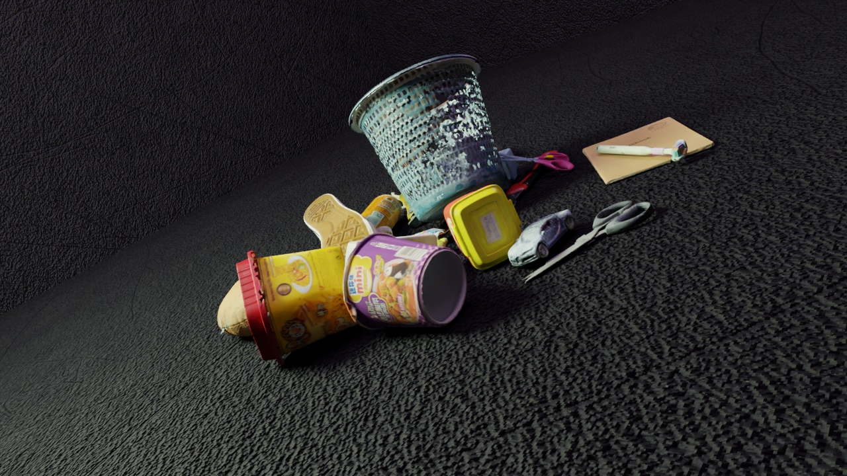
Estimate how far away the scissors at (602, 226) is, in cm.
69.4
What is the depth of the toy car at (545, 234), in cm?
71.4
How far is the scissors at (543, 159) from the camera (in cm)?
98.5
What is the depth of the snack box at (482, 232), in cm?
75.9
